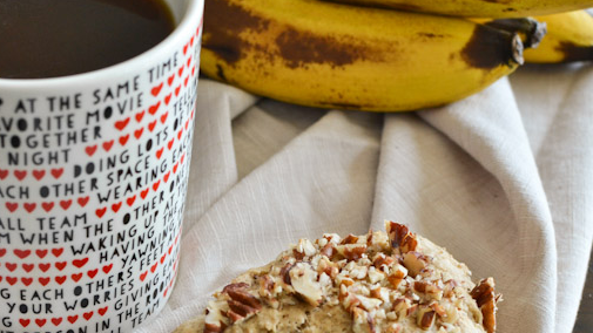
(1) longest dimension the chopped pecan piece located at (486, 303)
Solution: 0.6 inches
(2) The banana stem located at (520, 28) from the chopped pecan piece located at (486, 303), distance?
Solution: 4.7 inches
